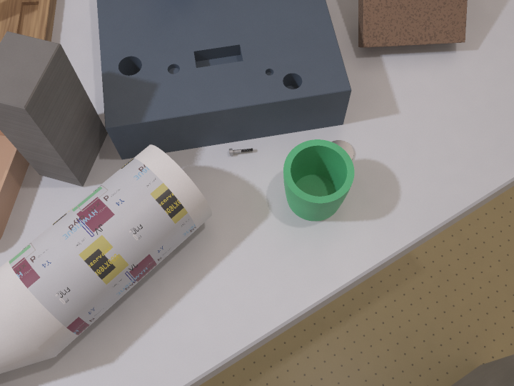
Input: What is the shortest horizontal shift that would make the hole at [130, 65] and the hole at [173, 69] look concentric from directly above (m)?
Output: 0.033 m
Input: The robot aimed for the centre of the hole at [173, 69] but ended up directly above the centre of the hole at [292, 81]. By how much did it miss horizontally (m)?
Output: 0.089 m
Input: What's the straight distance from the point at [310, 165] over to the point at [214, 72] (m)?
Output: 0.099 m
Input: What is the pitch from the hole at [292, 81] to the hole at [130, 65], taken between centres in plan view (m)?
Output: 0.121 m
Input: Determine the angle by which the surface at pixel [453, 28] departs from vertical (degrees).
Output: 50°
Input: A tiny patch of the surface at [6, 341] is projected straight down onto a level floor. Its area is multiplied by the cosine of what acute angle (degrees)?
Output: 43°
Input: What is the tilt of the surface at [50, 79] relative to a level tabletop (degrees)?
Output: 90°
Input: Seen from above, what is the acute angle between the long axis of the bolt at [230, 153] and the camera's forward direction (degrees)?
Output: 86°
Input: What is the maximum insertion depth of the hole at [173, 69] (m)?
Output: 0.005 m
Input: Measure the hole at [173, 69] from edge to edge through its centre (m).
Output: 0.009 m
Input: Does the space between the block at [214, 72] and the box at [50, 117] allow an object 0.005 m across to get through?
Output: yep
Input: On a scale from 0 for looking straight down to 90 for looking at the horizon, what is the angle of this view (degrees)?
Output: 24°
